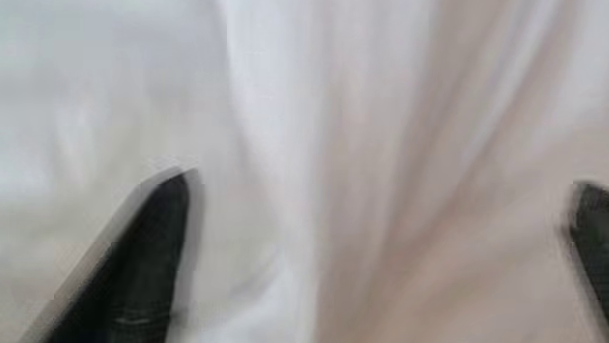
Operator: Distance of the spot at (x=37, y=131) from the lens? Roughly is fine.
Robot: approx. 245 mm
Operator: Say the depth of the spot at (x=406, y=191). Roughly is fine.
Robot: approx. 243 mm
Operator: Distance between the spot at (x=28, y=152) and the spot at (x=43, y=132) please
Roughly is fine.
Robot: approx. 10 mm
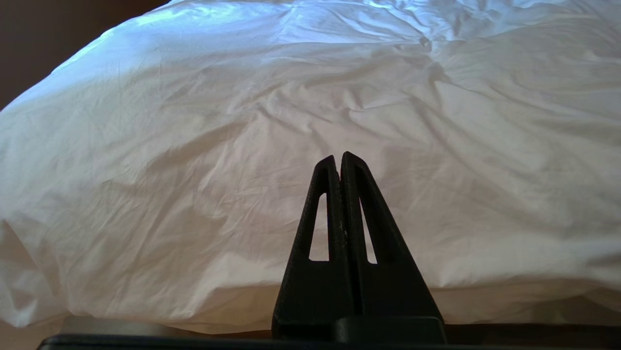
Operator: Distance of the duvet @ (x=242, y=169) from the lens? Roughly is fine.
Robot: approx. 350 mm
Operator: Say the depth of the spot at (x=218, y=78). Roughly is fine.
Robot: approx. 465 mm
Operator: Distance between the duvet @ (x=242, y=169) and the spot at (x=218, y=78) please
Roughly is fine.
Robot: approx. 190 mm
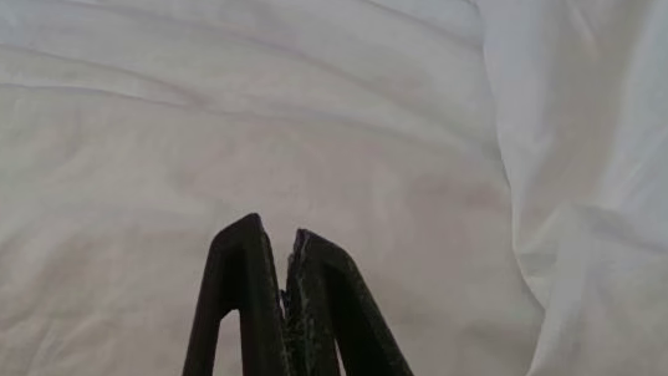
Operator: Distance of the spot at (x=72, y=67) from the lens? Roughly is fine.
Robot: approx. 396 mm
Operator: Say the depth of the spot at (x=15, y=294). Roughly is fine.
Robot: approx. 304 mm
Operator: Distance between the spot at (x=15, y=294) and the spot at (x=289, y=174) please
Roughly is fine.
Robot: approx. 122 mm
